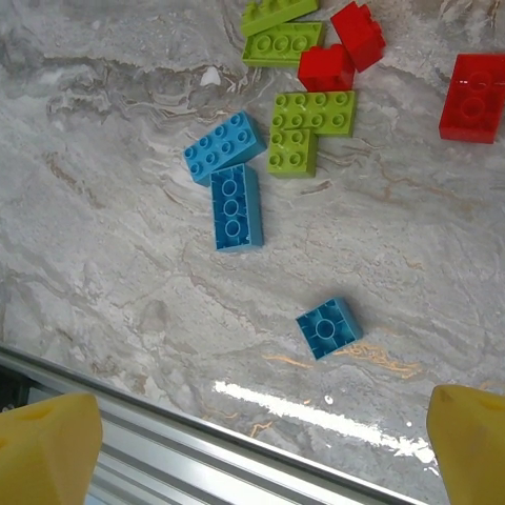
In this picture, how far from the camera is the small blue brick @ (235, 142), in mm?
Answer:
324 mm
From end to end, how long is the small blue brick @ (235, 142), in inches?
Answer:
2.6 in
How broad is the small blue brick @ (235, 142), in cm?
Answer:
3.1 cm
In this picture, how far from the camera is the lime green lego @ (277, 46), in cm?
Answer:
32.6 cm
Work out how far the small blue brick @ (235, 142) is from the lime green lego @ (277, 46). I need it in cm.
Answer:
8.4 cm
